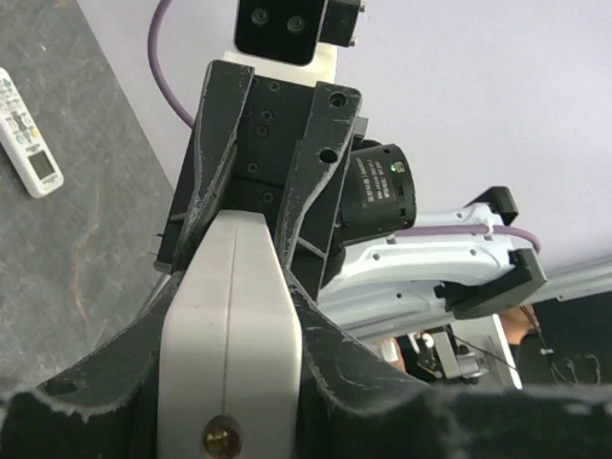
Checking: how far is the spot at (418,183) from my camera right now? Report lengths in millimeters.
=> 841 mm
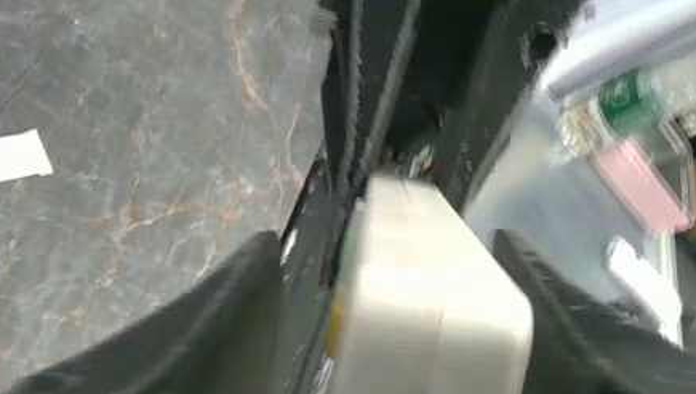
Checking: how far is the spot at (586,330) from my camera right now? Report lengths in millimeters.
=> 88 mm
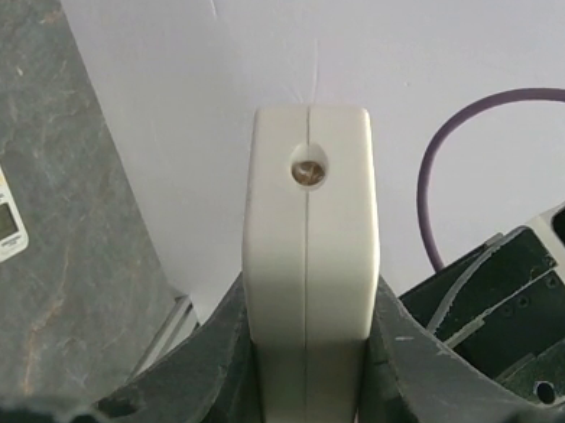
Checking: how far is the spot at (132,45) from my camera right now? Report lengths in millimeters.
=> 782 mm
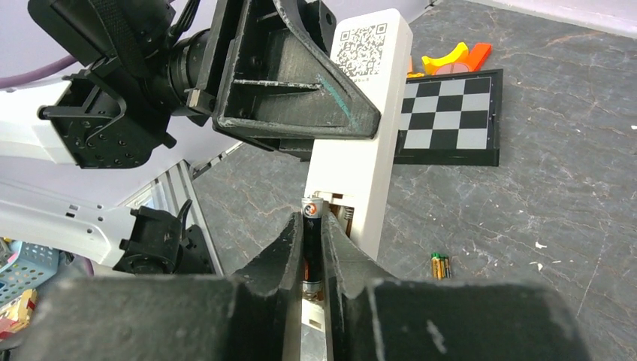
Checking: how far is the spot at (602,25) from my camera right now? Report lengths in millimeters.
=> 512 mm
